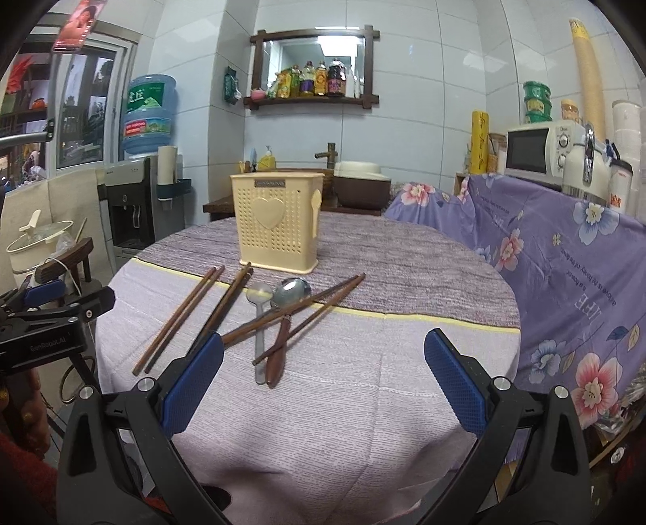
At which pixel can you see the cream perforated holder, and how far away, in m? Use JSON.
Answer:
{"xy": [277, 230], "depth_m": 0.380}

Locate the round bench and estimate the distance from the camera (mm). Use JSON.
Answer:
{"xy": [363, 424], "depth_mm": 152}

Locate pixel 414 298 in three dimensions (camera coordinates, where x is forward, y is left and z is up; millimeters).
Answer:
(332, -128, -53)

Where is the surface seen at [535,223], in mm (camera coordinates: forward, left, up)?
(555, -657, 115)

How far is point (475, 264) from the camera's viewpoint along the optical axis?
1.458ft

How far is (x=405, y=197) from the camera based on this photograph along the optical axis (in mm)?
930

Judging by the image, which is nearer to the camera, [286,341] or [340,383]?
[340,383]

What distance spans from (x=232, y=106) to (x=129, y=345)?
133.6 cm

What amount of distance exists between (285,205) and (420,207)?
69.5 cm

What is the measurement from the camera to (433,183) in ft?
4.293

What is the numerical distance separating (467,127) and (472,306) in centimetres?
135.9

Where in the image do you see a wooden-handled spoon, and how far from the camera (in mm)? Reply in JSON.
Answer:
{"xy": [283, 323], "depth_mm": 263}

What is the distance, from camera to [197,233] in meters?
0.591

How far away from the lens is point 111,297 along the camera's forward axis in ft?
0.458

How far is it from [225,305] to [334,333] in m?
0.141

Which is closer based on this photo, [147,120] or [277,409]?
[277,409]

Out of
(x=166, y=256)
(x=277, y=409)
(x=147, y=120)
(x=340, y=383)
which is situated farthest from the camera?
(x=147, y=120)

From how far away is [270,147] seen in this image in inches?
52.72

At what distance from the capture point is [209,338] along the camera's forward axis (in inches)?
3.68

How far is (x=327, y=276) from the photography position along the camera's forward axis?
15.52 inches

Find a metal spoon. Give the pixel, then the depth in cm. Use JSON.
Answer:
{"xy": [260, 347], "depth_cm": 23.3}
